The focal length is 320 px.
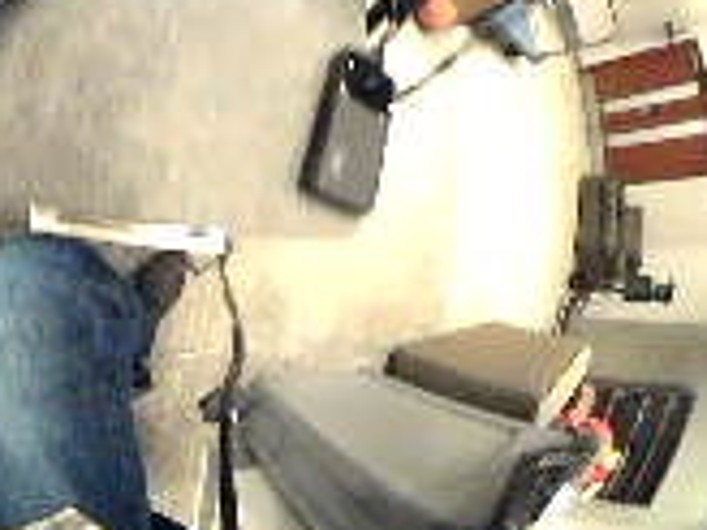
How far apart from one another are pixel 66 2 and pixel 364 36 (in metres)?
0.301

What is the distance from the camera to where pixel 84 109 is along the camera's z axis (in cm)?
15.7

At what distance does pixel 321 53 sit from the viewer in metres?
0.267

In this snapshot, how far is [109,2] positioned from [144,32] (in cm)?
4.2

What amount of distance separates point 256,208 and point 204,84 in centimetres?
10.8

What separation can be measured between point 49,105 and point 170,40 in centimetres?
10.7

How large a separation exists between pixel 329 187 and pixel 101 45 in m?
0.221

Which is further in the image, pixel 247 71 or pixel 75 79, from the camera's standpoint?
pixel 247 71

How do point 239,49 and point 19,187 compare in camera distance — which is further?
point 239,49

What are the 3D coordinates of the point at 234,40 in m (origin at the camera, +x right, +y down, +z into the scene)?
(-0.090, -0.181, 0.209)

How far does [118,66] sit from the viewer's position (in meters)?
0.162

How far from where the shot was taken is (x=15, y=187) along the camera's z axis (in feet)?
0.468

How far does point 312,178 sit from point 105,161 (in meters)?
0.167

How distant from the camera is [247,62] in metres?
0.220

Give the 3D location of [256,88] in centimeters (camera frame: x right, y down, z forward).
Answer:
(-7.5, -14.2, 22.9)

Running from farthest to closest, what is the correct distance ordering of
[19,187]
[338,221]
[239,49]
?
[338,221] > [239,49] > [19,187]

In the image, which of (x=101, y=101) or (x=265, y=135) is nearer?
(x=101, y=101)

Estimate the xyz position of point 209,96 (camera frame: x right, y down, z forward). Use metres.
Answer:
(-0.107, -0.125, 0.206)

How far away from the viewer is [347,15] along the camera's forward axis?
284 mm

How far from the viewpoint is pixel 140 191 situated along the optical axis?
196 mm

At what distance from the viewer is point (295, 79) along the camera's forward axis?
0.252 m

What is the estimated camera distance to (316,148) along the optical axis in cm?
26.8

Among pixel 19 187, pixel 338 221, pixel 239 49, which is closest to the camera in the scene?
pixel 19 187
